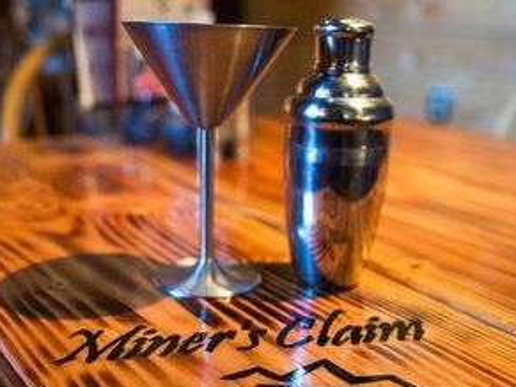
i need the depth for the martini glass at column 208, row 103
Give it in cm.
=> about 70.9 centimeters
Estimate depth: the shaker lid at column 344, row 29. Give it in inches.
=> about 27.0 inches
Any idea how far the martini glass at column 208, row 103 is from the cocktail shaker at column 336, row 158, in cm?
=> about 9.1 centimeters
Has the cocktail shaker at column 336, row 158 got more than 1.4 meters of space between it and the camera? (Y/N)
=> N
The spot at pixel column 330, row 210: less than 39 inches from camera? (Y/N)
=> Y
